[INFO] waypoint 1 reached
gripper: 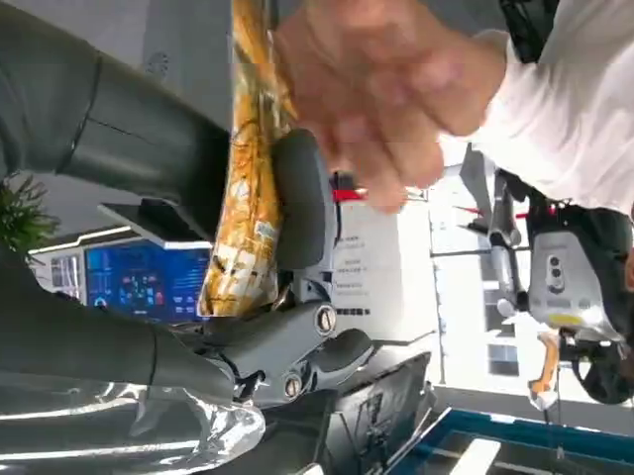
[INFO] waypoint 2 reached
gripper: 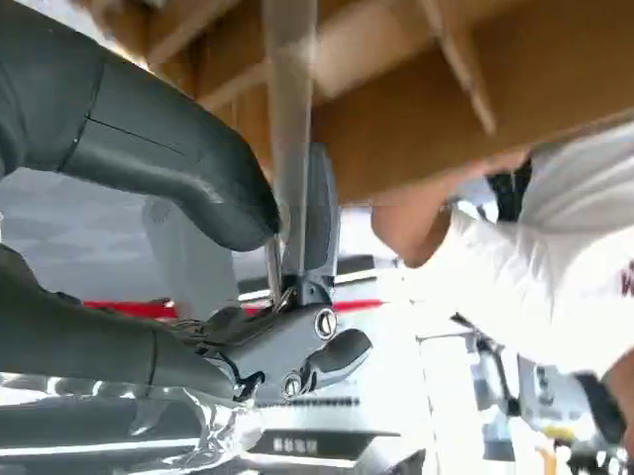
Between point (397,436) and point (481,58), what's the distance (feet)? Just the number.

18.2

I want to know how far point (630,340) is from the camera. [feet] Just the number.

2.3

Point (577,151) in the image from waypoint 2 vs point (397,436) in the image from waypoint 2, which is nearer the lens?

point (577,151) in the image from waypoint 2

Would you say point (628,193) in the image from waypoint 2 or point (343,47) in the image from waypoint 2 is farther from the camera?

point (628,193) in the image from waypoint 2

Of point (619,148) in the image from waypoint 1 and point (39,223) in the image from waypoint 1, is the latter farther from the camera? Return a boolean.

True

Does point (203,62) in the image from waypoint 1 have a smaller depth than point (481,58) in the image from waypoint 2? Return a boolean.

False

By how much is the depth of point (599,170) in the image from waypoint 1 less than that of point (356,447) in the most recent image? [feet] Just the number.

15.3

